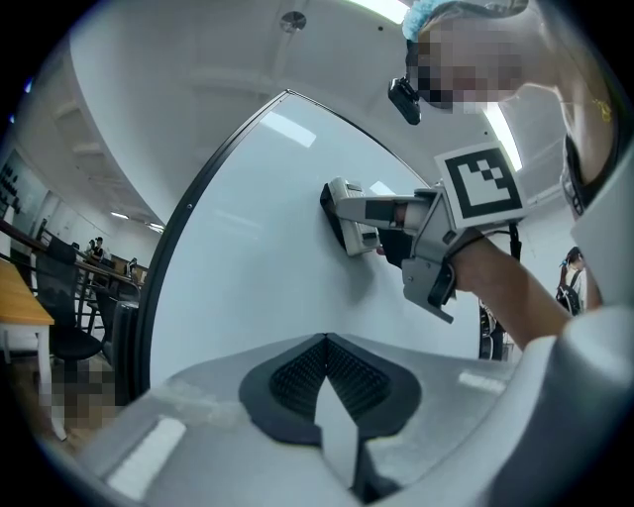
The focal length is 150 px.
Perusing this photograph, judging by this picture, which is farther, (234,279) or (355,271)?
(355,271)

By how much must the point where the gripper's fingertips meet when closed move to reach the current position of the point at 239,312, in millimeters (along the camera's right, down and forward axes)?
(-85, 1, 20)

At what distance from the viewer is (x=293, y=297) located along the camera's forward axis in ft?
0.52

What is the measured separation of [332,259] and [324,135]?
0.29 metres

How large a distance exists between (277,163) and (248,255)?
14.9 cm

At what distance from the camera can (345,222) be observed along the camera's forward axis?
0.18 metres

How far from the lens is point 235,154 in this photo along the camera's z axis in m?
0.17

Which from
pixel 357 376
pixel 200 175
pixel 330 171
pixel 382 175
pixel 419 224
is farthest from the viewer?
pixel 382 175

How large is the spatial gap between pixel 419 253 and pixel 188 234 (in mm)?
223

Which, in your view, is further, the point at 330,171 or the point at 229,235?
the point at 330,171

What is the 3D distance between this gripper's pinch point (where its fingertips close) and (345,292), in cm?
8.4

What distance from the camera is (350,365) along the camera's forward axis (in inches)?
2.98

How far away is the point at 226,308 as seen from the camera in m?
0.12

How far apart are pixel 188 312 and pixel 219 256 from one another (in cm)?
6.2

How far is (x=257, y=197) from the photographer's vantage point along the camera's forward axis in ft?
0.56

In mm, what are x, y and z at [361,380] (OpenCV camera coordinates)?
(23, 69, 67)

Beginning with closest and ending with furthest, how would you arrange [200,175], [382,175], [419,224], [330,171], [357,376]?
[357,376] → [419,224] → [200,175] → [330,171] → [382,175]

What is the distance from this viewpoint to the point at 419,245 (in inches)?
4.47

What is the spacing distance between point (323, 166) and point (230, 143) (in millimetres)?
156

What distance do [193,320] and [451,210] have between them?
0.23 meters

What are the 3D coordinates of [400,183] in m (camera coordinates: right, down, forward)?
(0.237, -0.211, 0.380)

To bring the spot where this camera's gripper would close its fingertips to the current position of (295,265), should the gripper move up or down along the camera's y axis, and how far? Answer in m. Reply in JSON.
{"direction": "up", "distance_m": 0.042}

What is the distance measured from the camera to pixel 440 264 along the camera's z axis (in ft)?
0.34

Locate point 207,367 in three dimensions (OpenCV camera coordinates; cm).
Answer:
(-11.3, 11.3, 10.8)

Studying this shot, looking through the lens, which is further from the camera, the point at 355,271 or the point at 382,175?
the point at 382,175

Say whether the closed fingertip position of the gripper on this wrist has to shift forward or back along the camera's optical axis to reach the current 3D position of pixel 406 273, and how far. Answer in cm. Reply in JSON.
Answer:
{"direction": "forward", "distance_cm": 2.6}

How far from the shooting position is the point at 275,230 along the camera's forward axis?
0.17 metres
